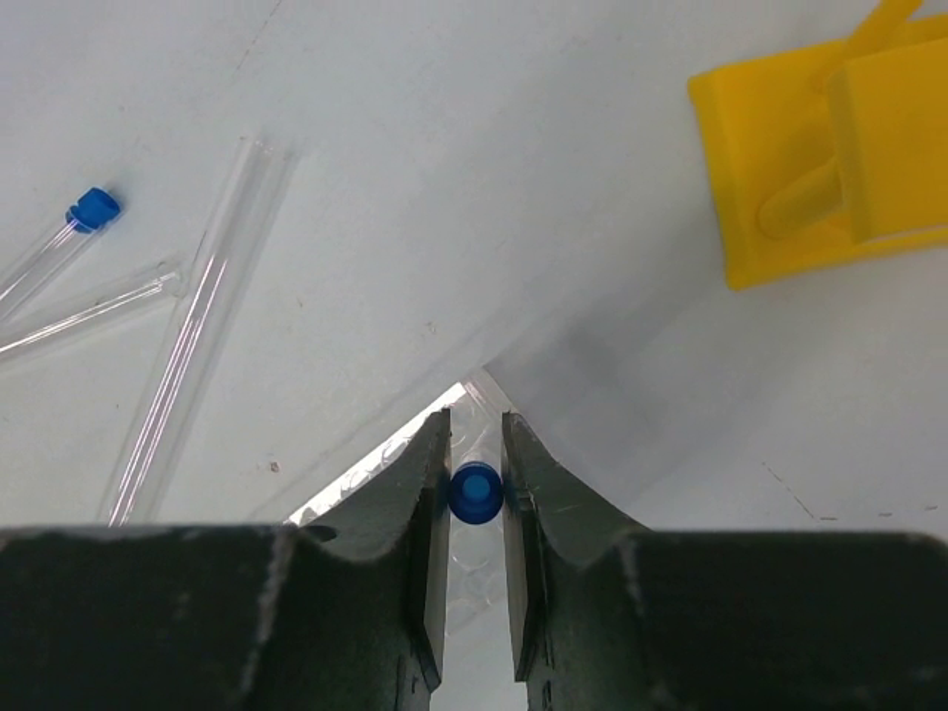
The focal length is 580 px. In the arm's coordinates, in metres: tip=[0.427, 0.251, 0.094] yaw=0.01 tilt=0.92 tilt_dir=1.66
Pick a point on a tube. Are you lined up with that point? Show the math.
Tube: pixel (245, 211)
Going straight down, the gripper lands at: (499, 408)
Gap right in the image ≈ -0.102 m
Gap up in the image ≈ 0.079 m
Image right, in the arm's axes = (cos(yaw), sin(yaw)) = (cos(0.01), sin(0.01)) = (1.000, 0.010)
Image up, in the arm's axes = (-sin(yaw), cos(yaw)) = (-0.010, 1.000)
Move = gap right × image right + gap up × image up = -0.102 × (1.000, 0.010) + 0.079 × (-0.010, 1.000) = (-0.103, 0.078) m
New position = tip + move = (0.427, 0.251) + (-0.103, 0.078) = (0.324, 0.329) m
Distance to move = √((-0.103)² + 0.078²) = 0.129 m
Lined up (within 0.02 m)? 0.129 ≥ 0.02, so no
